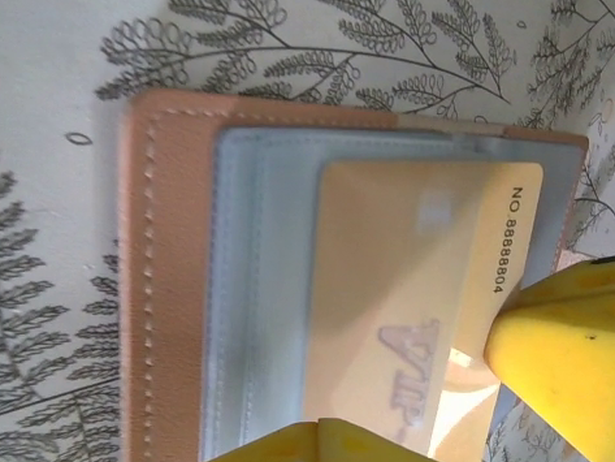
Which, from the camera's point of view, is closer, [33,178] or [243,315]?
[33,178]

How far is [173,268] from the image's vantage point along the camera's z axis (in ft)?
0.270

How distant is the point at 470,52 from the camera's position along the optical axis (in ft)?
0.406

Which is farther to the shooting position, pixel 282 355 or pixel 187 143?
pixel 282 355

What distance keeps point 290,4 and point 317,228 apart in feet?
0.129

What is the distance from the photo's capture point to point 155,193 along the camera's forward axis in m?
0.077

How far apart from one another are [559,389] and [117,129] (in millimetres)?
101

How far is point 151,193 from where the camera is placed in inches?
3.04

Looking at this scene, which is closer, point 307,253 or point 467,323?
point 307,253

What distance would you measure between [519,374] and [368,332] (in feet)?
0.125

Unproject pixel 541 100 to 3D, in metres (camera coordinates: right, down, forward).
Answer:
(0.070, -0.039, 0.154)

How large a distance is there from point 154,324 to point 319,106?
49 millimetres

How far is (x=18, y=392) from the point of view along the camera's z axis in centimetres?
7.3

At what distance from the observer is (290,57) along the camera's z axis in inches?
3.53

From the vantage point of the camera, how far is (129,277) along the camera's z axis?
0.079 meters

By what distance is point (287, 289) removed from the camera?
9.7 centimetres

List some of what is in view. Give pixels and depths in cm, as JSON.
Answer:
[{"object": "orange-tan credit card", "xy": [410, 299], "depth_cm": 11.5}]

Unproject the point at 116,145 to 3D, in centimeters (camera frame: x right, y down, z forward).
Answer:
(-2.8, -1.2, 7.4)
